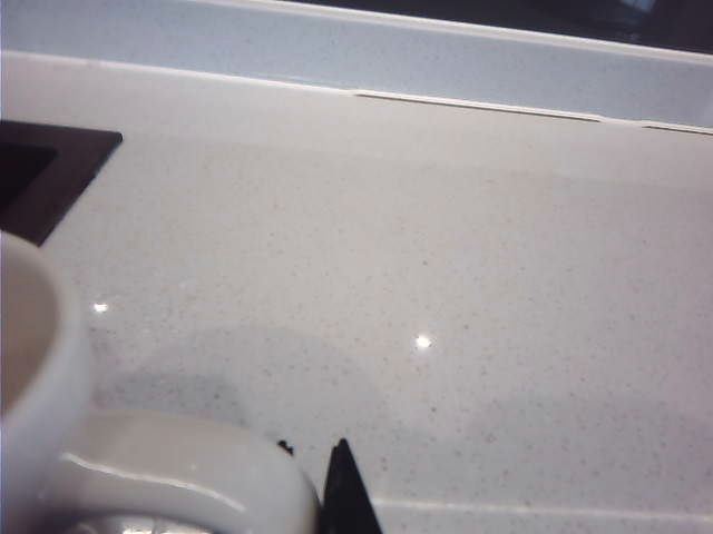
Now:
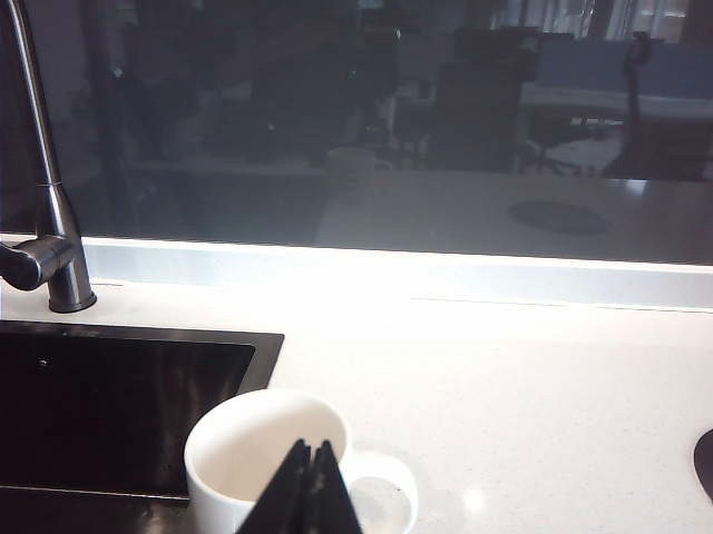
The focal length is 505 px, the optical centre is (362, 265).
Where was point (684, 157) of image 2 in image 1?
out of view
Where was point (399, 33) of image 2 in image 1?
out of view
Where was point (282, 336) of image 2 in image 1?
[118, 137]
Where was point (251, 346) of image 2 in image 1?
[53, 150]
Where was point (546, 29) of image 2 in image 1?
out of view
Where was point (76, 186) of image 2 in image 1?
out of view
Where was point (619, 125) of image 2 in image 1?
out of view
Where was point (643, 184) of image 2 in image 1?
out of view
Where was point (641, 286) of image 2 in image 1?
out of view
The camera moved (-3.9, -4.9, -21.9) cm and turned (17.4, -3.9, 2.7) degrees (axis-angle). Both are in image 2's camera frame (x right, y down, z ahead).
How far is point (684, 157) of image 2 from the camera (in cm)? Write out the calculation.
In image 1: out of view, so can't triangulate
Depth by eye ~ 57.0 cm
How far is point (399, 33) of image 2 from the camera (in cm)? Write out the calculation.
In image 1: out of view, so can't triangulate
Depth by eye ~ 52.6 cm
